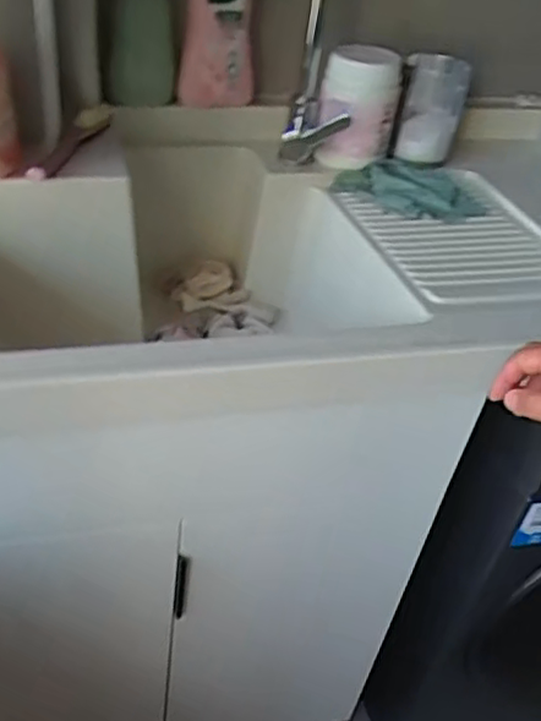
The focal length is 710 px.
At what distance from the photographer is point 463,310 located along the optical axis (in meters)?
0.813

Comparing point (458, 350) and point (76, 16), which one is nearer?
point (458, 350)

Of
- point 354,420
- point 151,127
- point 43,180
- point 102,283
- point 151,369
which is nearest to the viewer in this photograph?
point 151,369

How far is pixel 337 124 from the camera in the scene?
1005 mm

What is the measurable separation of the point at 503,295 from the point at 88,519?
53.7 cm

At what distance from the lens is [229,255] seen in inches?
45.16

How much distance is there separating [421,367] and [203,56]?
2.241 ft

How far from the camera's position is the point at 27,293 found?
0.940 meters

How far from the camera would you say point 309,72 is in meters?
1.273

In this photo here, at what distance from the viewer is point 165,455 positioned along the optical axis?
0.739 m

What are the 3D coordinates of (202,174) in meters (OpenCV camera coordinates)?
(-0.104, -0.283, 1.087)

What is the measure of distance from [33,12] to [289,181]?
1.359 ft

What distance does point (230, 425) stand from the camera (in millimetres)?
726

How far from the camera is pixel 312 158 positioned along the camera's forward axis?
1117mm

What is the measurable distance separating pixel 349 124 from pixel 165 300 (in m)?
0.410

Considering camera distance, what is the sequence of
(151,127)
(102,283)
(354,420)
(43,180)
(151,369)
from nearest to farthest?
1. (151,369)
2. (354,420)
3. (43,180)
4. (102,283)
5. (151,127)

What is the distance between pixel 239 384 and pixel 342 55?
602 millimetres

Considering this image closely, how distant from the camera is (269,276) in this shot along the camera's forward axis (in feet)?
3.779

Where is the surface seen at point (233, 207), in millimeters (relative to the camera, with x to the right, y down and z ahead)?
(-58, -237, 1106)

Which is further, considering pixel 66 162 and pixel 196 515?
pixel 66 162

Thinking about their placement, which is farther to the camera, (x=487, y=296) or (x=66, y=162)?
(x=66, y=162)

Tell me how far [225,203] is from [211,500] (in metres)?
0.503

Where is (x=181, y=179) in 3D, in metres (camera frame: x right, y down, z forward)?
(-0.137, -0.279, 1.097)
